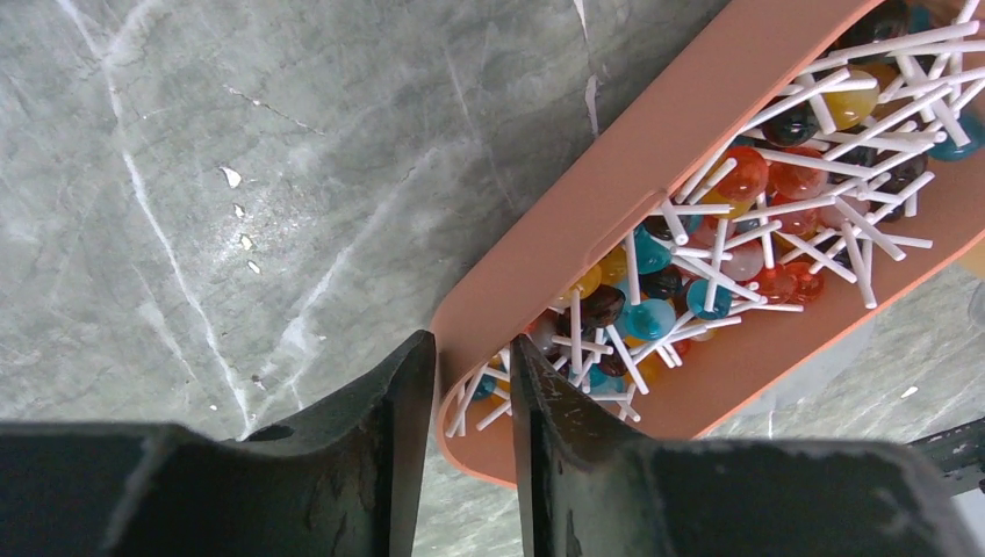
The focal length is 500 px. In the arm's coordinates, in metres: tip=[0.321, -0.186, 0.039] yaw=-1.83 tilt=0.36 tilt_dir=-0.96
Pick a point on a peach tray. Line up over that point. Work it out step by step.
Peach tray: pixel (768, 35)
Going straight down, the gripper lands at: (470, 340)
Gap right in the picture: about 0.066 m
Gap up in the picture: about 0.083 m
Picture right, in the arm's axes = (cos(yaw), sin(yaw)) = (cos(-1.83), sin(-1.83)) = (-0.256, -0.967)
Picture up, in the arm's axes = (-sin(yaw), cos(yaw)) = (0.967, -0.256)
Move = gap right * picture right + gap up * picture up = 0.066 * (-0.256, -0.967) + 0.083 * (0.967, -0.256) = (0.063, -0.085) m
Goal = tip + move = (0.321, -0.186) + (0.063, -0.085) = (0.384, -0.271) m
Distance to move = sqrt(0.063^2 + (-0.085)^2) = 0.106 m
Lined up before moving (within 0.02 m)? 0.106 >= 0.02, so no
